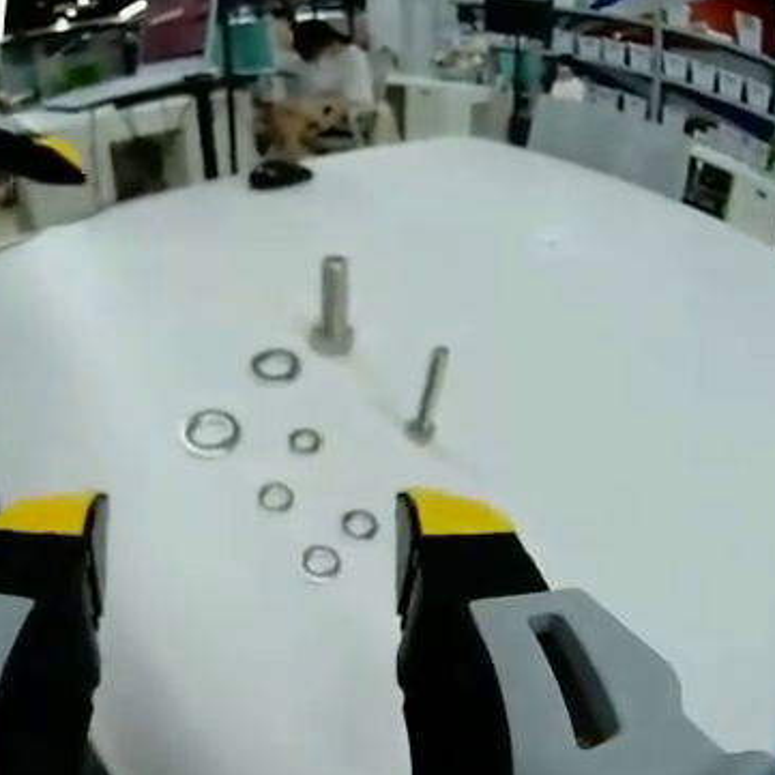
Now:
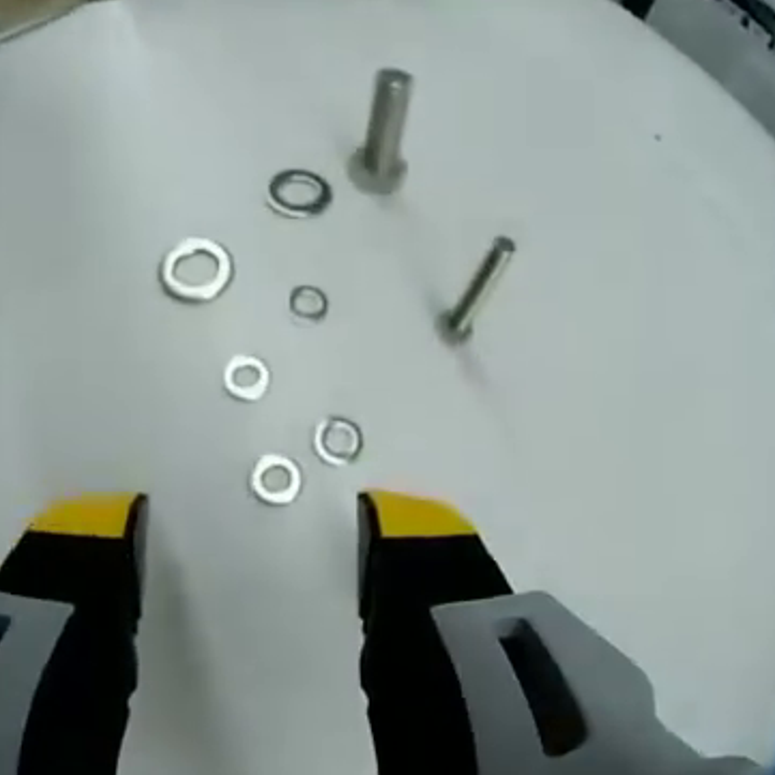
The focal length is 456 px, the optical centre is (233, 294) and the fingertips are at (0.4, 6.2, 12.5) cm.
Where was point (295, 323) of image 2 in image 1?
[298, 456]
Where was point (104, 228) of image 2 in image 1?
[120, 410]
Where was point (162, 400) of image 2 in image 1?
[208, 526]
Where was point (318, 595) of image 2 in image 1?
[360, 645]
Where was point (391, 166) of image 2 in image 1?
[344, 331]
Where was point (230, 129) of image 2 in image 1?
[206, 326]
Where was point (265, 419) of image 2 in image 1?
[295, 524]
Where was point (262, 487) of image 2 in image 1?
[306, 571]
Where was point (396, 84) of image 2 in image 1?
[336, 266]
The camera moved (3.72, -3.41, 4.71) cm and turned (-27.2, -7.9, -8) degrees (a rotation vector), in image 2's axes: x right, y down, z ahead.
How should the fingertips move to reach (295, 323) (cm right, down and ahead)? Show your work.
In image 1: (298, 456)
Lens distortion: too large to triangulate
Estimated depth ≈ 19.5 cm
Right of the camera = (x − centre x) × depth / focal length = (295 − 233) × 19.5 / 456 = 2.7 cm
Down from the camera = (y − centre y) × depth / focal length = (323 − 294) × 19.5 / 456 = 1.2 cm
From the fingertips = (right, down, depth) − fingertips = (2.7, 1.2, 19.5) − (0.4, 6.2, 12.5) = (2.3, -5.0, 7.0) cm
Would the fingertips close on that exact spot? no
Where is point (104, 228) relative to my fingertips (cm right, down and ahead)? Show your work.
In image 1: (120, 410)
Lens distortion: small
Without the rotation = (120, 410) rotated by (27.2, 7.9, 8) degrees = (186, 177)
Parallax in x = 186 − 104 = 82 px
Pixels from centre = 186 − 233 = -47 px
Depth = (focal length × move right − pixels from centre × move ahead) / parallax = (456 × 3.72 − (-47) × 4.71) / 82 = (1696.32 − (-221.37)) / 82 = 1917.69 / 82 = 23.4 cm
Right of the camera ≈ -6.9 cm
Down from the camera ≈ -3.5 cm
From the fingertips = (right, down, depth) − fingertips = (-6.9, -3.5, 23.4) − (0.4, 6.2, 12.5) = (-7.3, -9.7, 10.9) cm
Would the fingertips close on that exact spot? no
